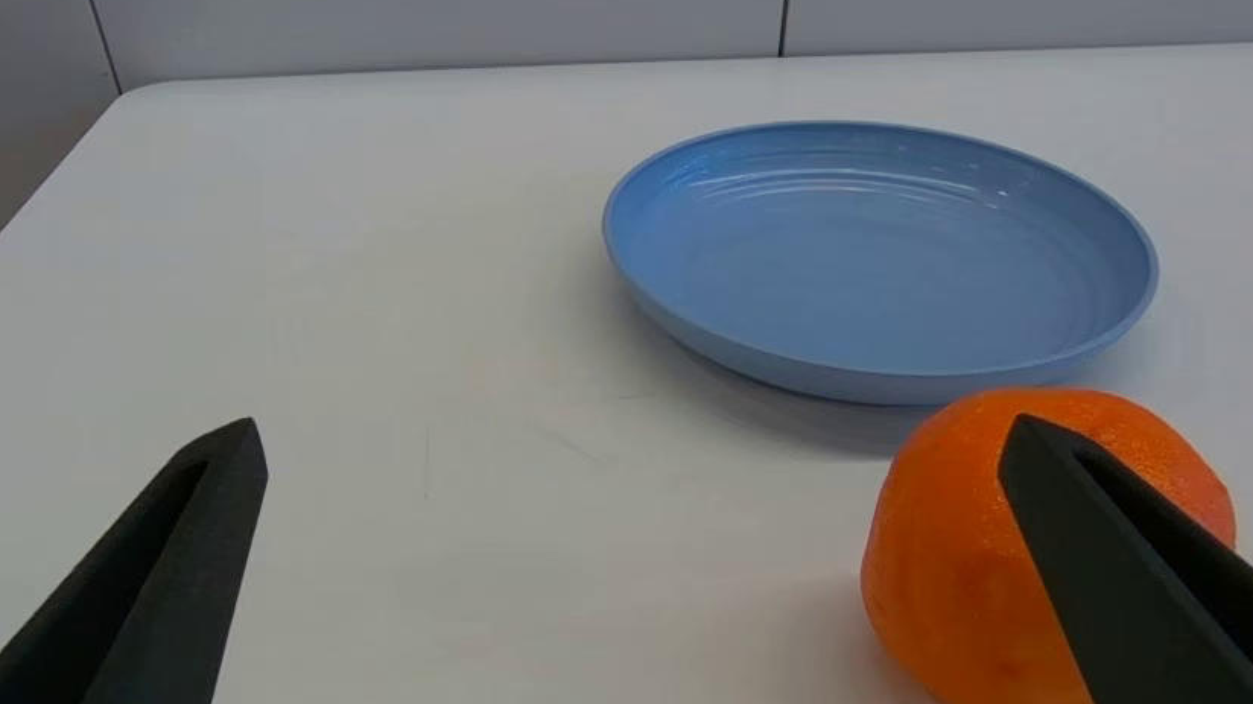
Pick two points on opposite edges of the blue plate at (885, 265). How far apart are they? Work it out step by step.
Real size ≈ 19.4 cm
Edge pixels: (604, 227), (1148, 300)
Apparent size = √((1148 - 604)² + (300 - 227)²) = 549 px
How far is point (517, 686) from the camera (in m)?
0.25
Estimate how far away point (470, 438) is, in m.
0.33
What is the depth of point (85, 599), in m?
0.09
